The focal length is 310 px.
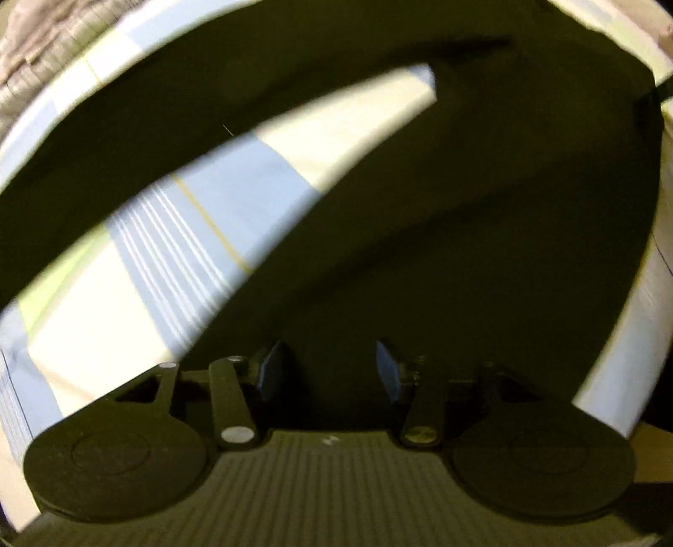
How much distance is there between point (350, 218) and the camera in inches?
7.03

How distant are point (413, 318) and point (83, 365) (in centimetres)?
24.2

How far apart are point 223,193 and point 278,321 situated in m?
0.099

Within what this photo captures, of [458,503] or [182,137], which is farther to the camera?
[182,137]

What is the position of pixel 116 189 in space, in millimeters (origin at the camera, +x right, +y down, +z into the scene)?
(-179, -74, 205)

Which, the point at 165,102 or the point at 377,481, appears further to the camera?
the point at 165,102

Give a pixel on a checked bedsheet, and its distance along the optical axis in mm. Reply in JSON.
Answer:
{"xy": [177, 235], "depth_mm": 195}

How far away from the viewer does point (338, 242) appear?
0.570 ft

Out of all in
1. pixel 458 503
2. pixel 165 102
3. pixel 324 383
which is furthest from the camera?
pixel 165 102

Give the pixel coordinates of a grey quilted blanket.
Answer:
(29, 55)

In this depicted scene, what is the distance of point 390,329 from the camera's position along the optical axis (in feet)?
0.526

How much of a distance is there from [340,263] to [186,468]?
134 mm

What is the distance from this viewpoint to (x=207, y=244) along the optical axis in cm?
19.2

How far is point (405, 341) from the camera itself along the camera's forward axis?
0.158 metres

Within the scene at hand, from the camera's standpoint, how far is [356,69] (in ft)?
0.695

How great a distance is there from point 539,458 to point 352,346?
0.386ft

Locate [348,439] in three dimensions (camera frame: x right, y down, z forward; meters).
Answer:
(0.003, 0.034, 0.060)

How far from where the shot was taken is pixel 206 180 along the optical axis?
0.202 m

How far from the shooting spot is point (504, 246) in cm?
16.2

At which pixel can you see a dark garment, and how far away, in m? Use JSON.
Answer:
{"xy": [463, 210], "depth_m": 0.169}
